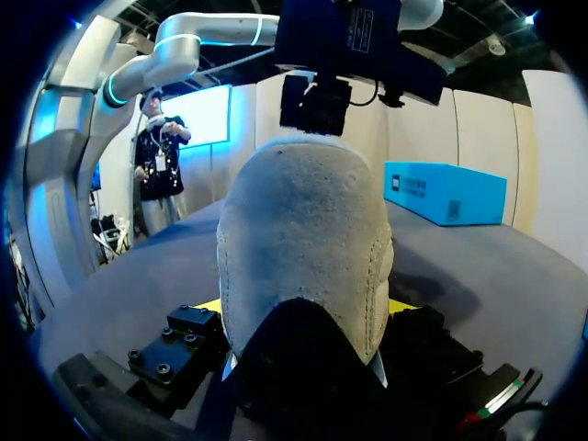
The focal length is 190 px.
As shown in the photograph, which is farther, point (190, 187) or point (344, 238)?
point (190, 187)

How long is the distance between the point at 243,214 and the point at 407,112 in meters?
2.17

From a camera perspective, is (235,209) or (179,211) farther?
(179,211)

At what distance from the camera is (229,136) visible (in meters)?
1.71

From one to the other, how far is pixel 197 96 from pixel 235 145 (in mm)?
772

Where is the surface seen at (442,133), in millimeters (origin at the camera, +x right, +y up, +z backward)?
(1408, 959, -1471)

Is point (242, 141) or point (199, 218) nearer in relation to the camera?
point (199, 218)

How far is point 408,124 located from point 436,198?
1.74 metres

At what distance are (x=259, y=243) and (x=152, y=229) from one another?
1.65 meters

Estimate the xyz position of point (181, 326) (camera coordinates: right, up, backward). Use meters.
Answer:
(-0.055, -0.044, -0.063)

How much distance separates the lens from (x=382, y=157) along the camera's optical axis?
69.07 inches

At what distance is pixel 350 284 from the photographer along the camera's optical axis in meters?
0.06

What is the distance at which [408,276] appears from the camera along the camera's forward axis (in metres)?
0.20

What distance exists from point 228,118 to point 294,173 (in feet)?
6.77

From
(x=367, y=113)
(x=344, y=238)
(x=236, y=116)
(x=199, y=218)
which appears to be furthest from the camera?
(x=236, y=116)

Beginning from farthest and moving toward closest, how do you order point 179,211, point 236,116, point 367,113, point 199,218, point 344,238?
point 236,116 → point 367,113 → point 179,211 → point 199,218 → point 344,238

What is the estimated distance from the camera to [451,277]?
180 millimetres

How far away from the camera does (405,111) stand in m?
1.55

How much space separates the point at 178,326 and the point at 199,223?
1.317ft

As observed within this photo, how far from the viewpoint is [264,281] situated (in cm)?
6.0

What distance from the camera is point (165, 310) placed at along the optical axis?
0.14 metres

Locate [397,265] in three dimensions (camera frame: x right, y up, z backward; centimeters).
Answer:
(11.4, -5.0, -22.0)

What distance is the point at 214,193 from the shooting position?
1881mm
